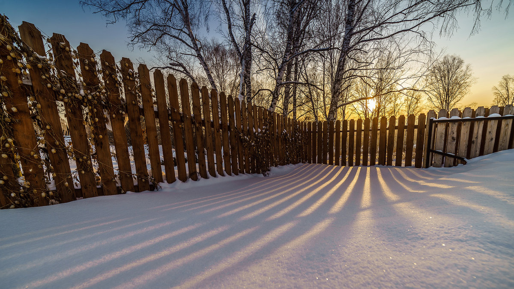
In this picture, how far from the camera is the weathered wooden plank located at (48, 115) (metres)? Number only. 1.46
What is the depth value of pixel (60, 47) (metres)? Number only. 1.50
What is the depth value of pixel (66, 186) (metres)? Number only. 1.49
